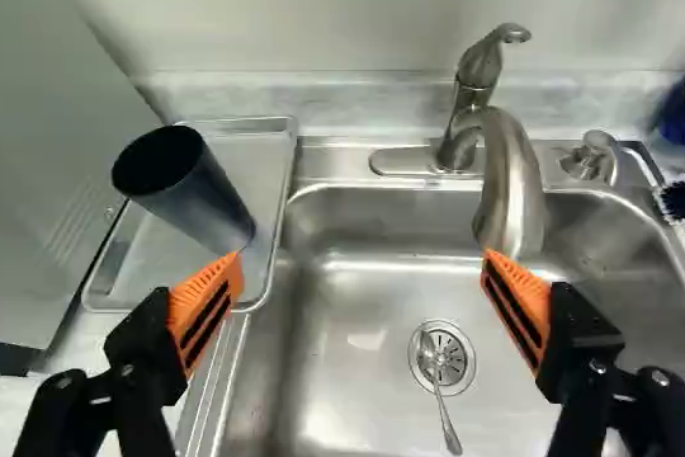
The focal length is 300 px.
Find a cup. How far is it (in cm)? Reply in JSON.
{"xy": [195, 198], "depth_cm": 29.8}
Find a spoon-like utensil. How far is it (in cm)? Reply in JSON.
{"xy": [445, 418], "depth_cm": 47.1}
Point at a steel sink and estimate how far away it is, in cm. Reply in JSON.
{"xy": [362, 418], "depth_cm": 47.2}
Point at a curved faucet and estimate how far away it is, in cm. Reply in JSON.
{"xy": [511, 188], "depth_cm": 22.0}
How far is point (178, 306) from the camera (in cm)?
12.9
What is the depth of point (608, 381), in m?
0.098
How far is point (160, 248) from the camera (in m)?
0.423
